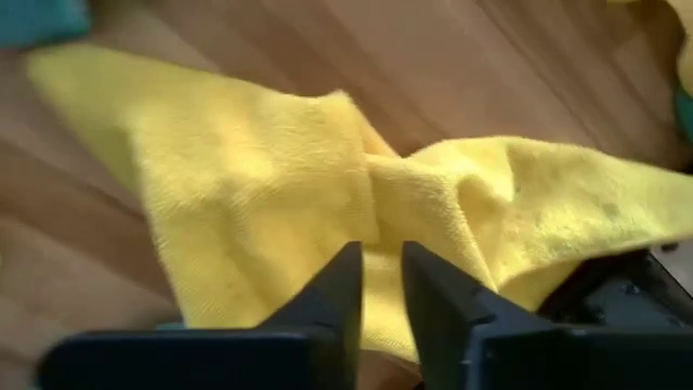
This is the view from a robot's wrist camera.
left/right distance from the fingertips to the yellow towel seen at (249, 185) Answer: Left by 5.0 centimeters
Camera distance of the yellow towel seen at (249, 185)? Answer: Around 13.3 centimeters
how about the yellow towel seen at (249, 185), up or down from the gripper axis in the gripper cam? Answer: Up
